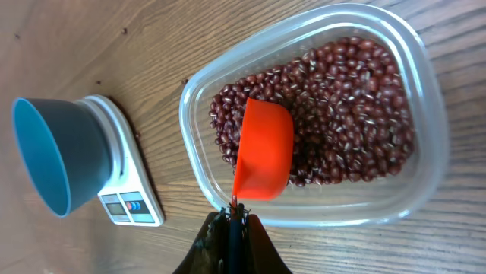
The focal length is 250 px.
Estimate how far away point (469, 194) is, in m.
0.159
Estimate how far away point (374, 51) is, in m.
0.134
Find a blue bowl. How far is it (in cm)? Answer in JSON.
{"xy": [61, 141], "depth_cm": 28.0}
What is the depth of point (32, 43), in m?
0.515
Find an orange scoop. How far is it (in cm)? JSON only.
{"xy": [263, 163], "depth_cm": 13.3}
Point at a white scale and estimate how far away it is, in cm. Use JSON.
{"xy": [127, 197], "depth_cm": 38.5}
